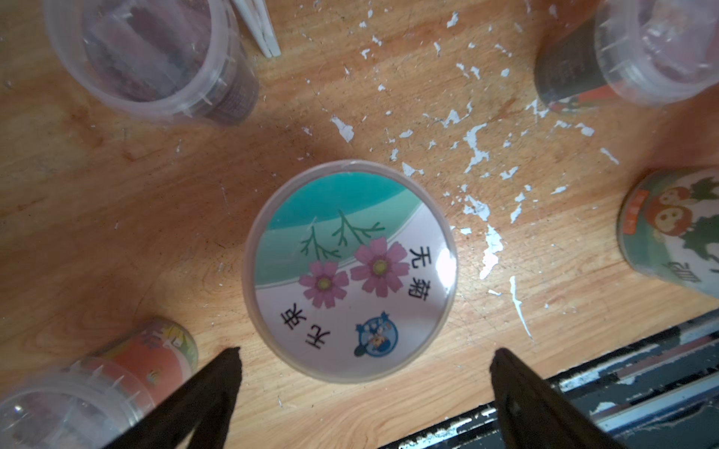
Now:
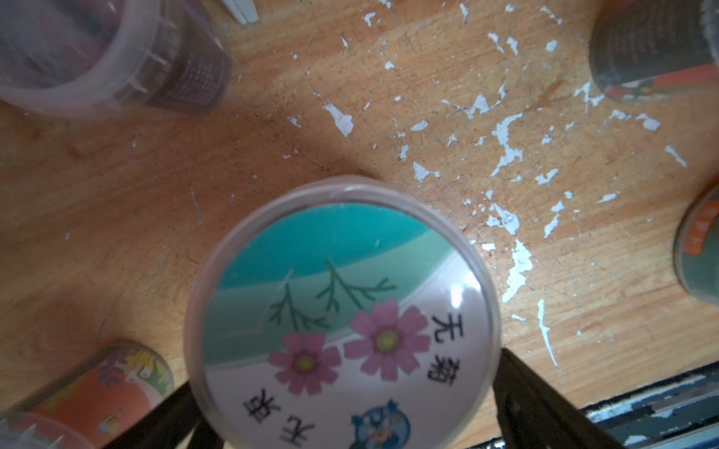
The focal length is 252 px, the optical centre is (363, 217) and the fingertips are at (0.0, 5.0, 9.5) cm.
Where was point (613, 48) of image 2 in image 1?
[549, 74]
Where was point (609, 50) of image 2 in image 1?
[546, 75]
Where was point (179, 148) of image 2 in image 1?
[214, 152]
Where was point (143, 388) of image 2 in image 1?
[176, 354]
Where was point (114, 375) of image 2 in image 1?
[153, 341]
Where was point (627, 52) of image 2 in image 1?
[558, 76]
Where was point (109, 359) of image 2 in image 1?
[148, 330]
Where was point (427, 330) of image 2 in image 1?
[406, 259]
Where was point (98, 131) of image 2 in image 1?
[149, 139]
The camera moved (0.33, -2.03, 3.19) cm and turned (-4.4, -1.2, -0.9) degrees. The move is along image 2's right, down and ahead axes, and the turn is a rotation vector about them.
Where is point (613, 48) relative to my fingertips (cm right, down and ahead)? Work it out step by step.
Match in image 1: (549, 74)
Lens distortion: small
Without the rotation = (549, 74) rotated by (4.4, 1.2, 0.9) degrees = (569, 48)
Parallax in x = 569 − 613 = -44 px
Pixels from centre = 569 − 363 = 206 px
Depth = (focal length × move right − pixels from centre × move ahead) / parallax = (252 × 0.33 − 206 × 3.19) / (-44) = (83.16 − 657.14) / (-44) = -573.98 / (-44) = 13.0 cm
Right of the camera ≈ 12.9 cm
Down from the camera ≈ -8.2 cm
From the fingertips = (right, down, depth) − fingertips = (12.9, -8.2, 13.0) − (0.0, 5.0, 9.5) = (12.9, -13.2, 3.5) cm
Would closing now pinch that exact spot? no
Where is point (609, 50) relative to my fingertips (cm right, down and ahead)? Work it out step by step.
Match in image 1: (546, 75)
Lens distortion: small
Without the rotation = (546, 75) rotated by (4.4, 1.2, 0.9) degrees = (566, 49)
Parallax in x = 566 − 609 = -43 px
Pixels from centre = 566 − 363 = 203 px
Depth = (focal length × move right − pixels from centre × move ahead) / parallax = (252 × 0.33 − 203 × 3.19) / (-43) = (83.16 − 647.57) / (-43) = -564.41 / (-43) = 13.1 cm
Right of the camera ≈ 12.8 cm
Down from the camera ≈ -8.1 cm
From the fingertips = (right, down, depth) − fingertips = (12.8, -8.1, 13.1) − (0.0, 5.0, 9.5) = (12.8, -13.1, 3.6) cm
Would closing now pinch that exact spot? no
